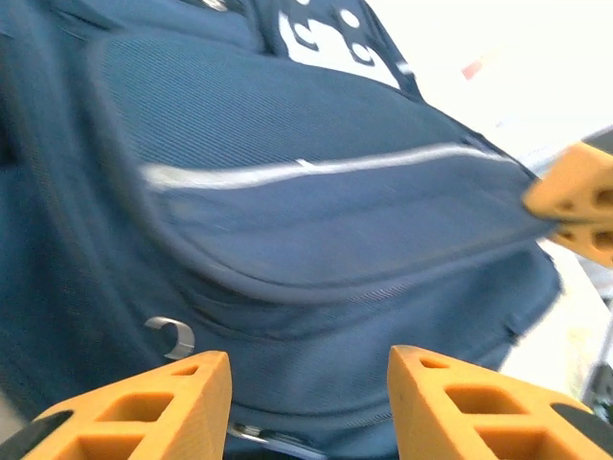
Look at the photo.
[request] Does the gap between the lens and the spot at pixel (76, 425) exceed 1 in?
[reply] yes
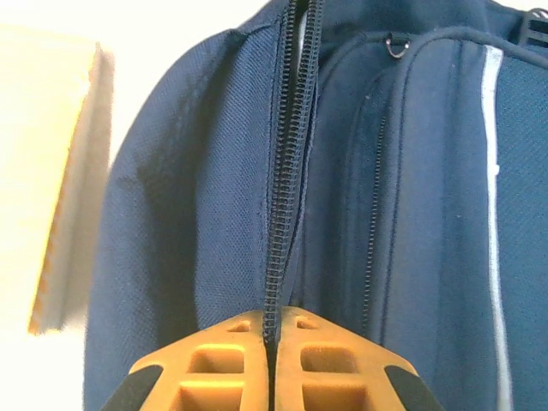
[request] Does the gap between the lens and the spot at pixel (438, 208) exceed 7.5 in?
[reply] no
